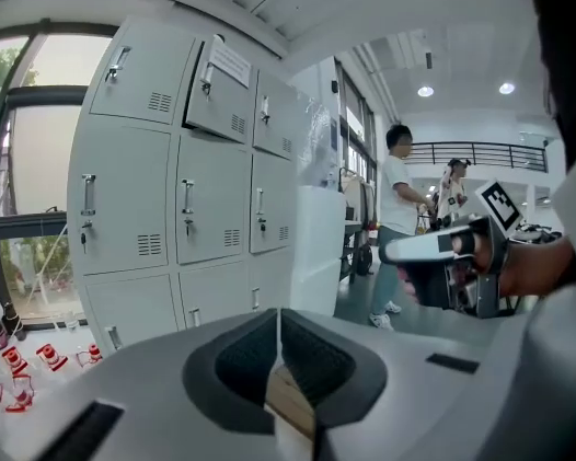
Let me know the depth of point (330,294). Approximately 1.186 m.
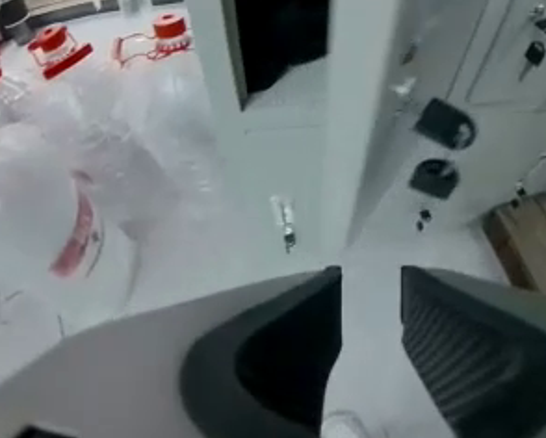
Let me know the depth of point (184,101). Approximately 0.484 m.
